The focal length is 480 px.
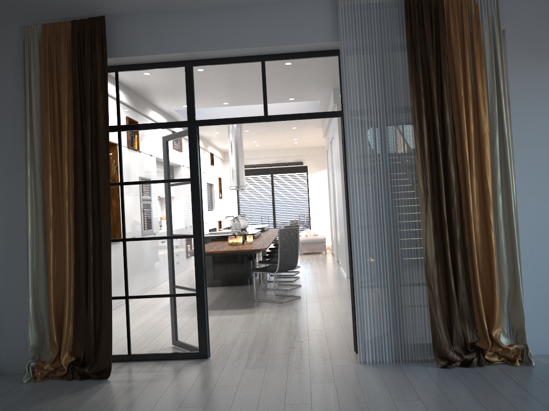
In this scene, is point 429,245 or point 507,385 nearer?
point 507,385

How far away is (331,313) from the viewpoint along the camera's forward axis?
572cm

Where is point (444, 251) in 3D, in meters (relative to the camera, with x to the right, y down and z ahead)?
(1.36, 0.47, 3.80)

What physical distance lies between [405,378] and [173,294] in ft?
6.82

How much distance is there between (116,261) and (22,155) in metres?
1.23

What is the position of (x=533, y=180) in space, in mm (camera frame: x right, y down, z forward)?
(2134, -103, 3921)

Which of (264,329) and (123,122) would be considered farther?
(264,329)

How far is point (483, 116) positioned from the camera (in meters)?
3.85

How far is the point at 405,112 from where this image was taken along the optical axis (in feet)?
13.0

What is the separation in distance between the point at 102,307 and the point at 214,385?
1.13 m

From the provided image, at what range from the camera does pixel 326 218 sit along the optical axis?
16.7 metres

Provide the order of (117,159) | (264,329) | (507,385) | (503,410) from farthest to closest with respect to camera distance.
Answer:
(264,329) → (117,159) → (507,385) → (503,410)

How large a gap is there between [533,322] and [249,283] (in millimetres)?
5027

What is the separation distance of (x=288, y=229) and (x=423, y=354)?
308cm

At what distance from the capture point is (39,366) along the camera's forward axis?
3960mm

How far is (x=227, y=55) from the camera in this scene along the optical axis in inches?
167

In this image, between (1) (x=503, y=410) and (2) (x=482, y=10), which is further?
(2) (x=482, y=10)

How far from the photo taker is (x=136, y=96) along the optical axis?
14.3 feet

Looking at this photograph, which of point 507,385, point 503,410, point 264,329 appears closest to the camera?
point 503,410

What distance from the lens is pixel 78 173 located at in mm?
4040

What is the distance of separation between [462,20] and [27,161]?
151 inches

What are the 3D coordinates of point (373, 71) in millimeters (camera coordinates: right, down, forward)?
(831, -1023, 3991)

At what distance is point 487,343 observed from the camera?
147 inches
